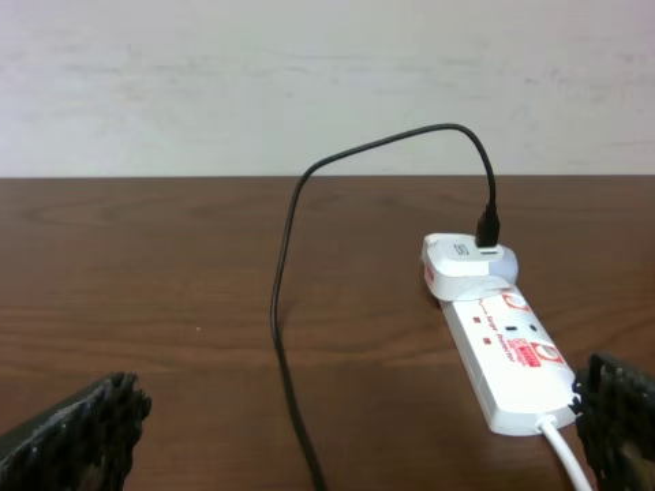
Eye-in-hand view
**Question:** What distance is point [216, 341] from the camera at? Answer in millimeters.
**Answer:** ~341 millimeters

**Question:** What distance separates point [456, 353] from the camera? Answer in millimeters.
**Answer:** ~327 millimeters

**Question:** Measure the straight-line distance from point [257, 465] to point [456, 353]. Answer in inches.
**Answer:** ~6.3 inches

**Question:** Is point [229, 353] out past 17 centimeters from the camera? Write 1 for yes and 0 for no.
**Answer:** 1

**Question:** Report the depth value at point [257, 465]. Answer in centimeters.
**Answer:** ~25.5 centimeters

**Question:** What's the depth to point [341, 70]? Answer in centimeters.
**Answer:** ~54.6 centimeters

